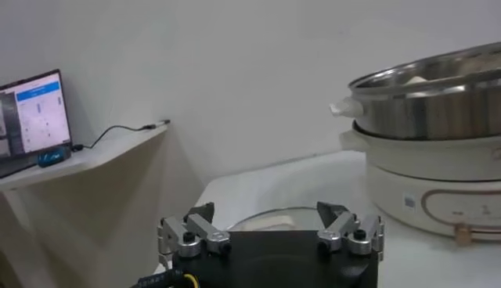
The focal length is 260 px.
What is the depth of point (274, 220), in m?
0.392
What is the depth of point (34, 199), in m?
0.956
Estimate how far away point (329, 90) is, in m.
0.719
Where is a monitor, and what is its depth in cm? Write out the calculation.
Pixel: (34, 118)
Opposite edges: (24, 80), (36, 151)
Size in pixels = √((36 − 24)² + (151 − 80)²) = 72 px
Actual size ≈ 22.7 cm
Distance = focal length × actual size ÷ size in pixels = 260 × 22.7 ÷ 72 = 82.0 cm
